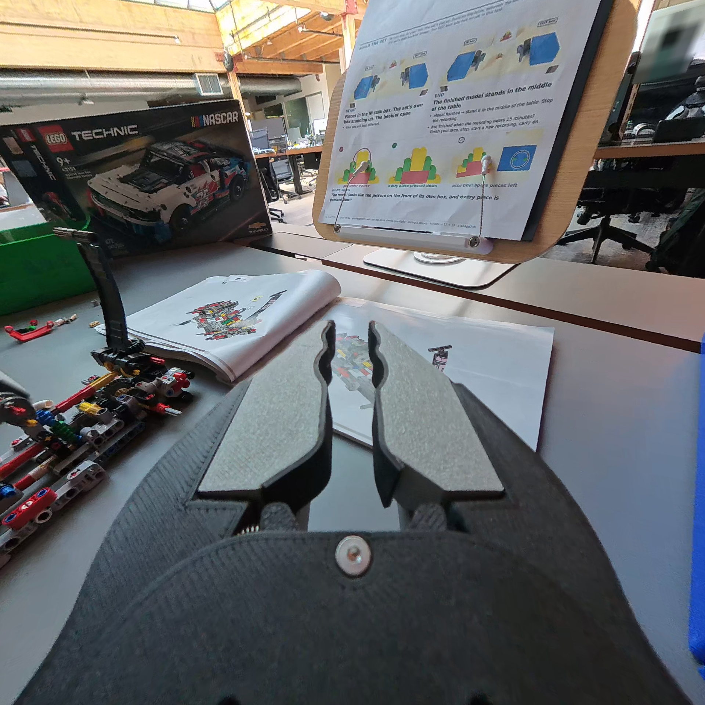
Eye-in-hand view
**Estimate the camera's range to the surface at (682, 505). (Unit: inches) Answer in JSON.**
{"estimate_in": 6.3}

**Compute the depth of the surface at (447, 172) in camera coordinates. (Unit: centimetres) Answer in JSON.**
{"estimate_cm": 34.2}

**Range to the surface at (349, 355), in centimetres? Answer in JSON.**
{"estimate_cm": 29.1}

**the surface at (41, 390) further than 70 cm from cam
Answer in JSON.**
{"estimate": false}

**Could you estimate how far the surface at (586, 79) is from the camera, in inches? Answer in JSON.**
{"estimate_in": 10.6}

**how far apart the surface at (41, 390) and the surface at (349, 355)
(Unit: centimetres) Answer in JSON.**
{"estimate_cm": 32.4}

